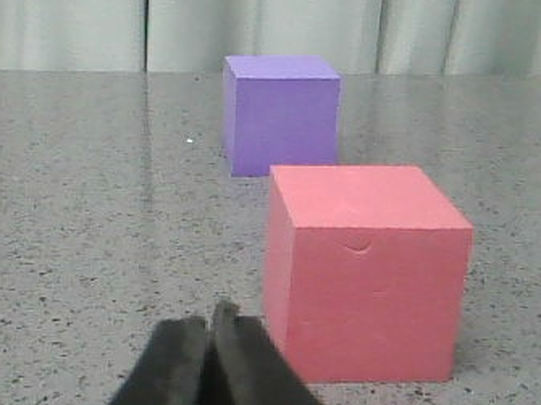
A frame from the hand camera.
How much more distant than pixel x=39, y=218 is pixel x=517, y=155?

By about 13.6 centimetres.

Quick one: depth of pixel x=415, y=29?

72.5 centimetres.

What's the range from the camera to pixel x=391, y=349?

Roughly 28.0 centimetres.

